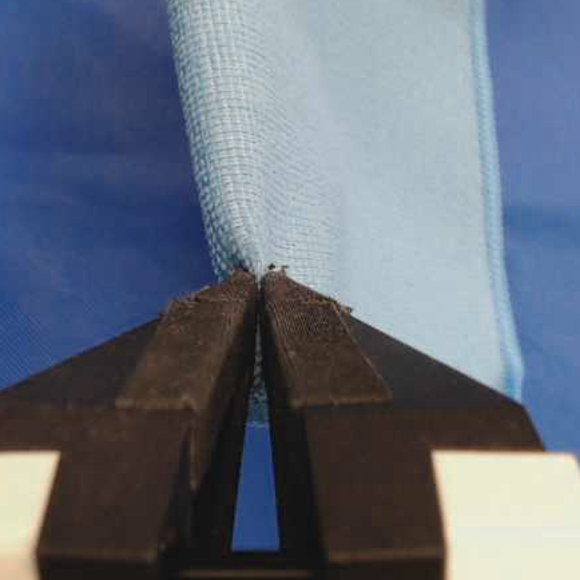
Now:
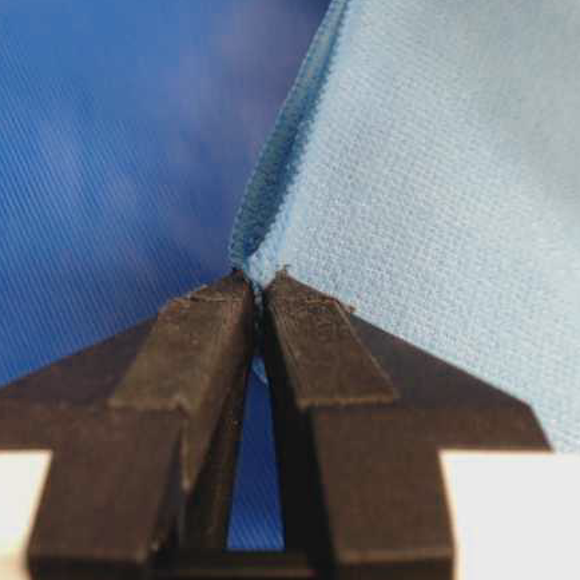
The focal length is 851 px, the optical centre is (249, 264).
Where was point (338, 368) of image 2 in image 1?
on the gripper
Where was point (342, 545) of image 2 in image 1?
on the gripper
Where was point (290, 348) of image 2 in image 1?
on the gripper
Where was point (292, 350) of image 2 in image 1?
on the gripper
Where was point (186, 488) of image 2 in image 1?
on the gripper
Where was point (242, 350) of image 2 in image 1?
on the gripper
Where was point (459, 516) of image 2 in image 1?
on the gripper
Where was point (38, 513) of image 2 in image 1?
on the gripper
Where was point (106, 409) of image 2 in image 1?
on the gripper
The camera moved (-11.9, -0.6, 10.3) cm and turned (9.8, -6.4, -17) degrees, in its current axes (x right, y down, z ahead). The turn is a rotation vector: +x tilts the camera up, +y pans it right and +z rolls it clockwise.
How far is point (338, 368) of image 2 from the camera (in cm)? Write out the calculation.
In image 1: it moves with the camera, so can't triangulate
Depth ≈ 10.7 cm
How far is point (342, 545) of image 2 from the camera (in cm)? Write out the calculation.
In image 1: it moves with the camera, so can't triangulate
Depth ≈ 7.1 cm
